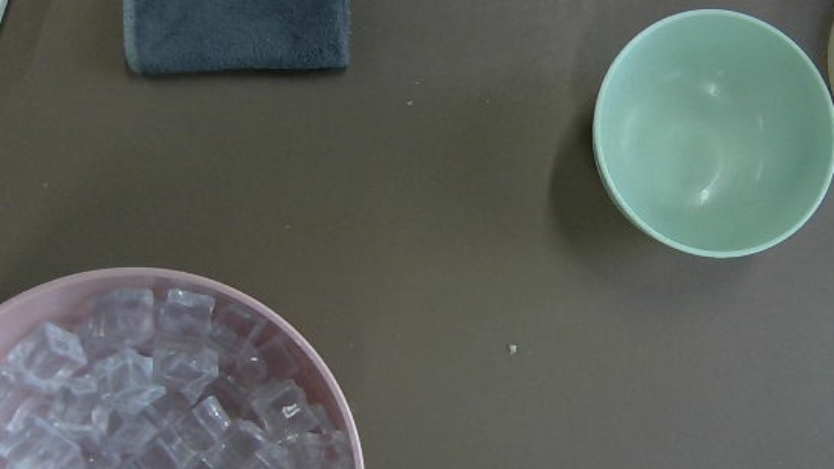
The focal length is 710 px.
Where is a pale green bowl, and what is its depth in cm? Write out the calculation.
Position in the image: (718, 132)
Edge pixels: (605, 78), (827, 189)
Apparent span = √((827 − 605)² + (189 − 78)²) = 248 px
Actual span ≈ 13.4 cm
Depth = focal length × actual span / apparent span = 710 × 13.4 / 248 = 38.4 cm
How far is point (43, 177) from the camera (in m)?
0.394
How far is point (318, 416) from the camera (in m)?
0.331
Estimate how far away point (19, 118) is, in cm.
39.5
